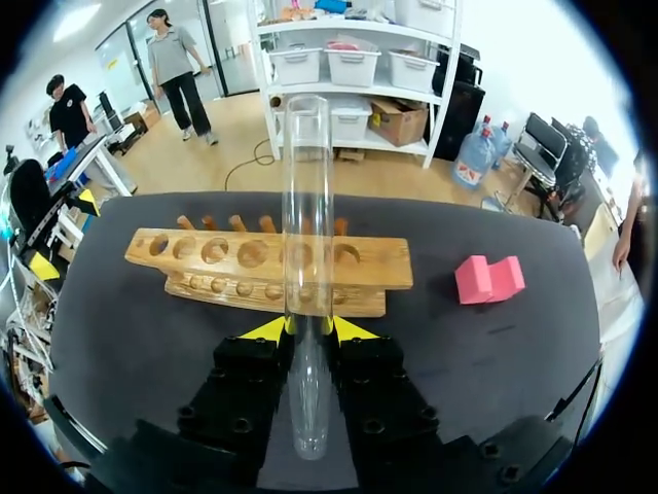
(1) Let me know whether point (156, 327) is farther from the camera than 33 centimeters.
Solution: No.
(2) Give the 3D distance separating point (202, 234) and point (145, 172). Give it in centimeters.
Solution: 249.6 centimeters.
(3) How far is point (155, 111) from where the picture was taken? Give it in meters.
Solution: 2.481 meters.
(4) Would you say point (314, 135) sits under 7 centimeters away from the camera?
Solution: No.
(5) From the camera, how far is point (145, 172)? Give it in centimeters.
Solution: 175.7 centimeters.
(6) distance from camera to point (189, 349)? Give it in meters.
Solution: 0.179 meters.
